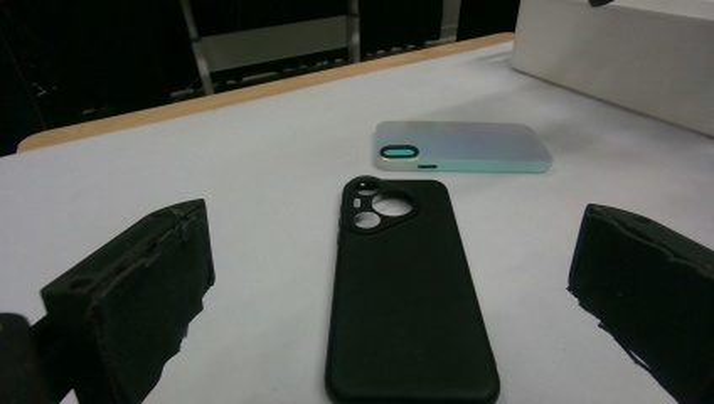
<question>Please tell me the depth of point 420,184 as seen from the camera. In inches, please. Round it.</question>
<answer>11 in</answer>
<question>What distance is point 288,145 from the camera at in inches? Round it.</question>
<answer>14 in</answer>
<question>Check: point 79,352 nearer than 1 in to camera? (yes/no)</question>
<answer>No</answer>
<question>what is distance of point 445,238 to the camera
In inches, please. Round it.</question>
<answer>9 in</answer>
